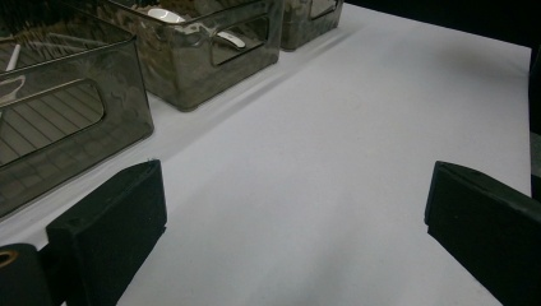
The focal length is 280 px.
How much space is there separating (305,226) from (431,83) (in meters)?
0.265

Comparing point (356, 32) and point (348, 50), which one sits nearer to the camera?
point (348, 50)

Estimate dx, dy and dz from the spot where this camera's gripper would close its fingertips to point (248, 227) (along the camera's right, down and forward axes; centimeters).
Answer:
(-2.3, 3.8, 5.7)

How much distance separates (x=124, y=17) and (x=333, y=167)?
20.4 cm

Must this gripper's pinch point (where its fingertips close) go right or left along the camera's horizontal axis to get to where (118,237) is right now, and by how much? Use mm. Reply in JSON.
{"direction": "left", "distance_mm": 47}

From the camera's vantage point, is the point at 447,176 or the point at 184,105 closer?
the point at 447,176

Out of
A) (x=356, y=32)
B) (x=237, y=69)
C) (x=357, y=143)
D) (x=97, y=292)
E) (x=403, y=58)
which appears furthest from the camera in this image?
(x=356, y=32)

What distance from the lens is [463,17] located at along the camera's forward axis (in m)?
0.494

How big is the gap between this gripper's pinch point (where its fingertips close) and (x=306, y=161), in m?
0.105

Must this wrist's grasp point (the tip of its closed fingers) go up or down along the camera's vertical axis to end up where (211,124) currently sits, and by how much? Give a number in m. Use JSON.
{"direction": "up", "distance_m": 0.032}

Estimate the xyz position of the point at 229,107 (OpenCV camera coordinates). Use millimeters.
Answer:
(-39, -43, 259)

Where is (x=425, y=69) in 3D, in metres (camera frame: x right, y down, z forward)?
(0.200, -0.108, 0.355)

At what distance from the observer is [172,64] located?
21.8 cm

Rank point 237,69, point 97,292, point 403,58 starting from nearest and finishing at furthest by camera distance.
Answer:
1. point 97,292
2. point 237,69
3. point 403,58

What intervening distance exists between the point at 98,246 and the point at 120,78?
149mm

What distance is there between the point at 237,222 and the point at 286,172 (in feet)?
0.179

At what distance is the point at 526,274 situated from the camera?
6.0 centimetres

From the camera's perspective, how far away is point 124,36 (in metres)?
0.182

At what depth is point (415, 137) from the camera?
0.824ft

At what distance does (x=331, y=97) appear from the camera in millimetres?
288

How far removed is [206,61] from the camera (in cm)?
23.5

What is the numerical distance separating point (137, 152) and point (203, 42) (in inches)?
3.97

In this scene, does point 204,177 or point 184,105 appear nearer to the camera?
point 204,177

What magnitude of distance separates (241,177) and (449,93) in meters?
0.268

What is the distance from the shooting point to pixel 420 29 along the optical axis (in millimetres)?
465

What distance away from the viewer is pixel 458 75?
1.149ft

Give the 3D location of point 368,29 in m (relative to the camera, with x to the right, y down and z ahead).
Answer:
(0.156, -0.198, 0.442)
